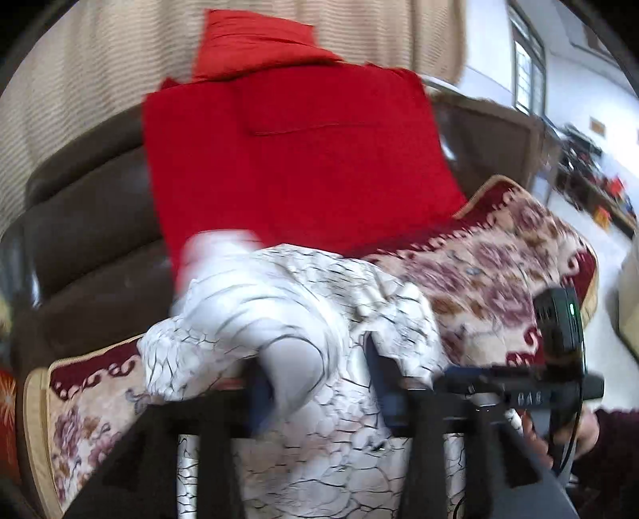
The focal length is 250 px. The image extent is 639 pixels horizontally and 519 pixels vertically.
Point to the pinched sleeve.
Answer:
(248, 303)

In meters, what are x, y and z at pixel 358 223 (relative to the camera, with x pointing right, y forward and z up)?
(0.089, 0.565, 0.121)

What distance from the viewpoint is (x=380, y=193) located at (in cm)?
58.1

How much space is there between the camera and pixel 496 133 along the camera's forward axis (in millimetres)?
776

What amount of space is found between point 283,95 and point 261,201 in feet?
0.886

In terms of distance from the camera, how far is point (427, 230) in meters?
0.635

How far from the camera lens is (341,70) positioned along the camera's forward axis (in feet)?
1.567

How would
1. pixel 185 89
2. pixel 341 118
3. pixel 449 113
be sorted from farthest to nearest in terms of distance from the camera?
1. pixel 449 113
2. pixel 341 118
3. pixel 185 89

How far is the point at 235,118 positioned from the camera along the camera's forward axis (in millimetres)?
421

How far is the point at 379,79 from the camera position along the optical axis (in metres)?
0.524

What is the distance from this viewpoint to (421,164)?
628mm

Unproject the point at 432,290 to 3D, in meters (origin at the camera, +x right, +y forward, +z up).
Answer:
(0.218, 0.444, -0.031)

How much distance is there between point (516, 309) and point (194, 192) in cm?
70.9

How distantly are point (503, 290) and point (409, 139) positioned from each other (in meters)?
0.480

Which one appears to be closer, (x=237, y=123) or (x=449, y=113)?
(x=237, y=123)

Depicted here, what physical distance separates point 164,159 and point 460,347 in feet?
2.167

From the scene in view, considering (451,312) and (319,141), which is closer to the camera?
(451,312)

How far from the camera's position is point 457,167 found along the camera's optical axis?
0.802m
